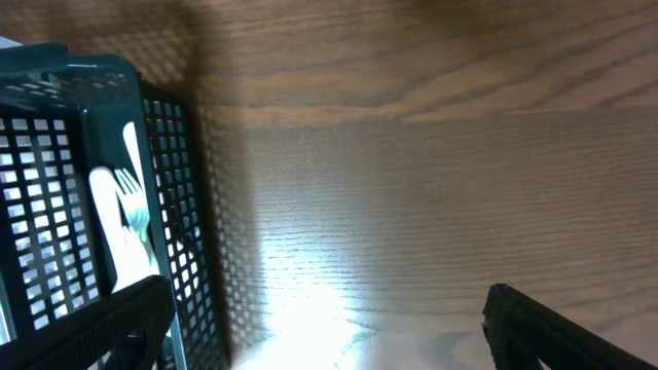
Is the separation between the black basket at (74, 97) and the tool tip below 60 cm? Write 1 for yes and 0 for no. 1
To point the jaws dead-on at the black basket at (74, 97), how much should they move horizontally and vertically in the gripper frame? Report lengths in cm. left by 19.6 and up by 2.6
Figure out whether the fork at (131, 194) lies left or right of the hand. left
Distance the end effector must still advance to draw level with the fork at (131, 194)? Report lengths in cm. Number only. 18.4
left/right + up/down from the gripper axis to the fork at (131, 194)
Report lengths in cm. left by 17.0 and down by 5.7
